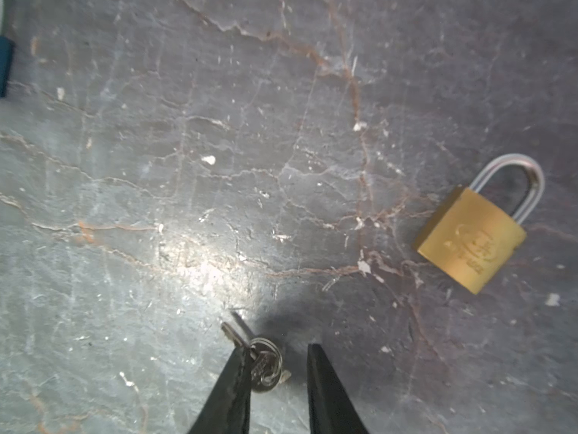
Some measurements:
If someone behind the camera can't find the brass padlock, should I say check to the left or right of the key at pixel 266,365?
right
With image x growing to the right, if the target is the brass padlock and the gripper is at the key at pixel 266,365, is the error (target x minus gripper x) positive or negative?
positive
